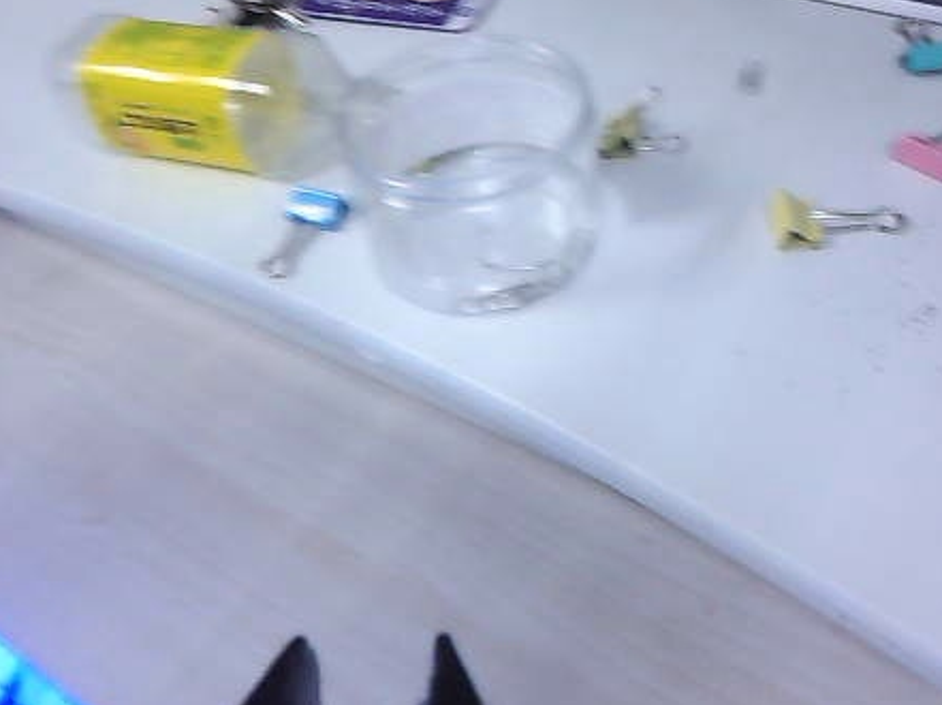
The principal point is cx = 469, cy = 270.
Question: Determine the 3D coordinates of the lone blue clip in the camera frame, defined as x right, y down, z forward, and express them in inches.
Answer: -2.7, -1.1, 17.0

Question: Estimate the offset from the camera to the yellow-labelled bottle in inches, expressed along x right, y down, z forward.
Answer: -5.1, -3.2, 17.2

